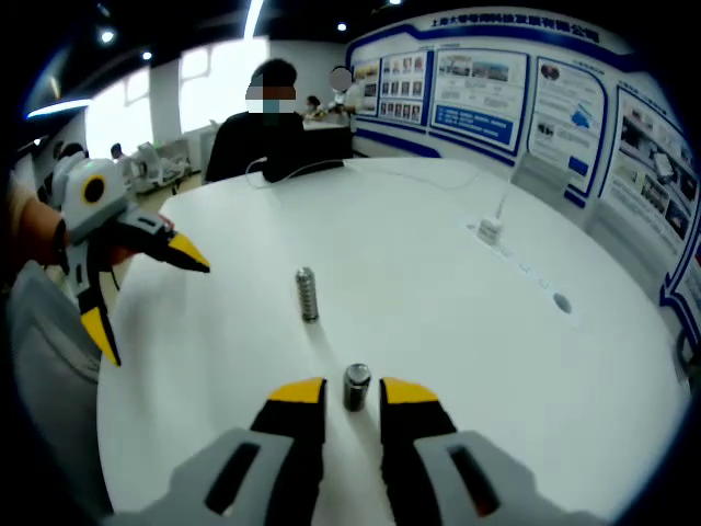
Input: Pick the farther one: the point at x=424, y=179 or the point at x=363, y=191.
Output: point at x=424, y=179
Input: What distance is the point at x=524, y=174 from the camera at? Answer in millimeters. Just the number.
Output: 1303
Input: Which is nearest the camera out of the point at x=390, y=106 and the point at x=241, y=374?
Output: point at x=241, y=374
